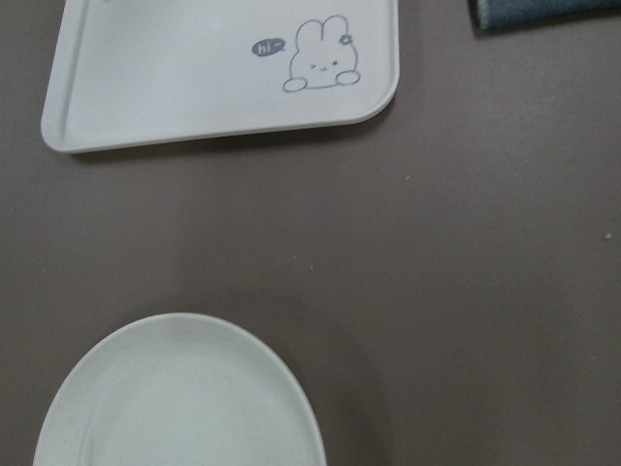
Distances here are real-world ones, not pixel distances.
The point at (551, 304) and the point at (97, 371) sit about 29.8 centimetres from each other.
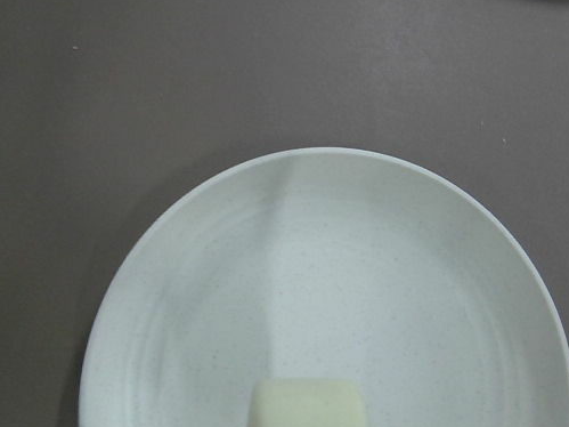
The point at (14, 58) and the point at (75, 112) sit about 4.1 centimetres from each other.
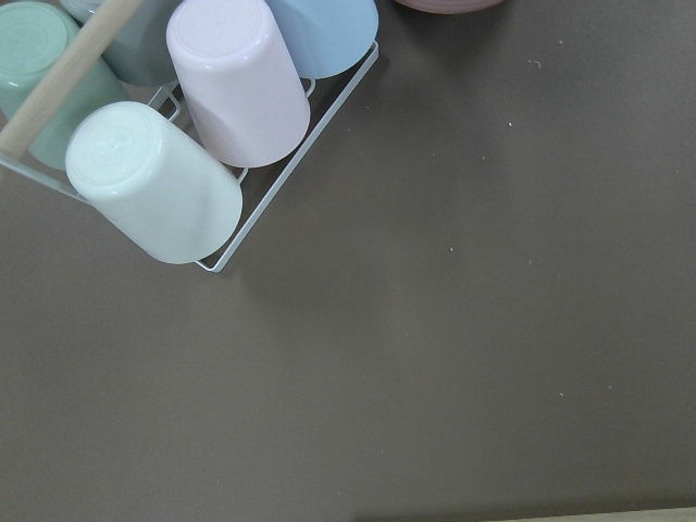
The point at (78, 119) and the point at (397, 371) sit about 27.7 centimetres from each other.
